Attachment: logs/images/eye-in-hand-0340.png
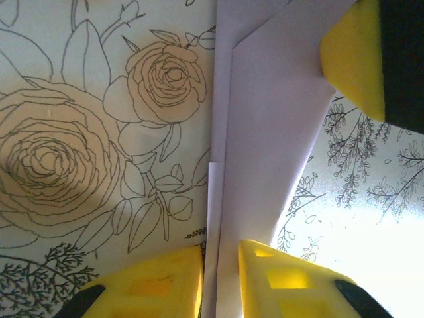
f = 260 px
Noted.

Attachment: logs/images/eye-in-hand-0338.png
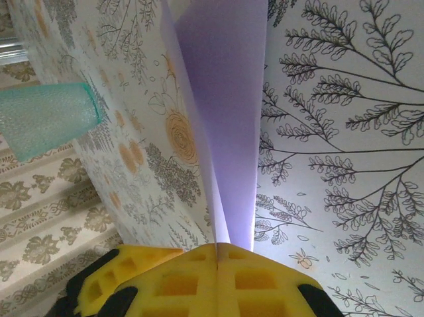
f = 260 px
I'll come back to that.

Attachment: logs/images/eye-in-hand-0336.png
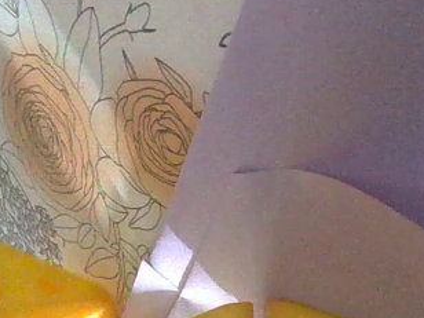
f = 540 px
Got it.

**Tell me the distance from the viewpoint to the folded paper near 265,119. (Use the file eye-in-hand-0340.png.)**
4 inches

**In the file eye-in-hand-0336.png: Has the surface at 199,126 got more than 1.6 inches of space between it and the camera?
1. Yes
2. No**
1.

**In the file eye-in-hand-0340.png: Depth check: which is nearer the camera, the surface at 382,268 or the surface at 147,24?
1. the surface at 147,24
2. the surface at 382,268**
1.

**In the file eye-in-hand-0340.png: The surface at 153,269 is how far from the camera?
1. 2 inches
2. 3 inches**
2.

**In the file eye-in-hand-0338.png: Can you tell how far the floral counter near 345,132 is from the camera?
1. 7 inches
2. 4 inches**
2.

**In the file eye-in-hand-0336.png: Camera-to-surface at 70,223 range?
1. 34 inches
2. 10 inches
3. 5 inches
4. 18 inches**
3.

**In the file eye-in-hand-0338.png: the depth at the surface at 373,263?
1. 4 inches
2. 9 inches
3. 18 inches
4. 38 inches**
1.

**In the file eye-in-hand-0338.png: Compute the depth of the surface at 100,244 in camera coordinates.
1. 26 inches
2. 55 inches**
1.

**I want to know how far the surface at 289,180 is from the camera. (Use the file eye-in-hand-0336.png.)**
3 inches

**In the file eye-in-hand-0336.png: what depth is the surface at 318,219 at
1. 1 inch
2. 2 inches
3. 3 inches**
3.

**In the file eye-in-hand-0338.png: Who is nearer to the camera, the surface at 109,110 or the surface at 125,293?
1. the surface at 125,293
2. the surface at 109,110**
1.

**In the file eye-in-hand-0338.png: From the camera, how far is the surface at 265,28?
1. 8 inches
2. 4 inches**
2.

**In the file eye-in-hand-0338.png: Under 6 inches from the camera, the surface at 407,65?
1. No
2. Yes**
2.

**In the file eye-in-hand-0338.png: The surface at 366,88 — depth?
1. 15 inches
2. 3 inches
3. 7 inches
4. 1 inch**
2.

